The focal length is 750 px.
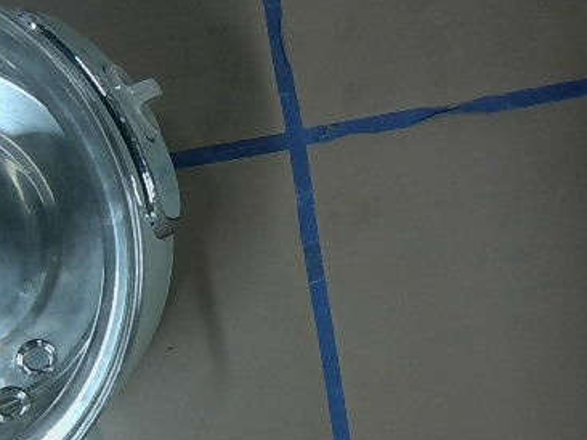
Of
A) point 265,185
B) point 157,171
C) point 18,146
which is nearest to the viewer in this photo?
point 157,171

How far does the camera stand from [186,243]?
1.413 feet

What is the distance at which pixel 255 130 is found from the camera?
430 mm

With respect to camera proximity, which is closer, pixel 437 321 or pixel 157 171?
pixel 157 171

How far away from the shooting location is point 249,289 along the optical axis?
0.436 meters

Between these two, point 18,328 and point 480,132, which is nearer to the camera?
point 18,328

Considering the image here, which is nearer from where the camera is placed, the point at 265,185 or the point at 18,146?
the point at 18,146

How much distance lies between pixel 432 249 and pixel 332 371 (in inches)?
3.64

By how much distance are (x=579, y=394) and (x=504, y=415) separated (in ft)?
0.152

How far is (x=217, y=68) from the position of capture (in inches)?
16.74

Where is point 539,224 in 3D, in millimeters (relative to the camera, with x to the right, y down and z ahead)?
(142, 3, 449)

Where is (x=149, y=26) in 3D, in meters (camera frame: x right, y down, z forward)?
(-0.081, -0.109, 0.420)

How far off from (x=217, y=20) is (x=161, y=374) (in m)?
0.208

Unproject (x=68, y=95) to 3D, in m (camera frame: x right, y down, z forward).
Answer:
(-0.090, -0.050, 0.292)

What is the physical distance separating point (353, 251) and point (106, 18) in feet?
0.635

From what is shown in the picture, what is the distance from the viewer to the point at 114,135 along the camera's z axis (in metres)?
0.299

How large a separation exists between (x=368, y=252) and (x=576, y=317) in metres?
0.129

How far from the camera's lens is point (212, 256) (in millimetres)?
433

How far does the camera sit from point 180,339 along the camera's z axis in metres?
0.435

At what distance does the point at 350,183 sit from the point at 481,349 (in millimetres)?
126

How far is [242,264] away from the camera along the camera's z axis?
0.435m

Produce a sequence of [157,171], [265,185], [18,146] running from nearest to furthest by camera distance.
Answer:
[157,171] → [18,146] → [265,185]

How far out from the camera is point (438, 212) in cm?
44.4
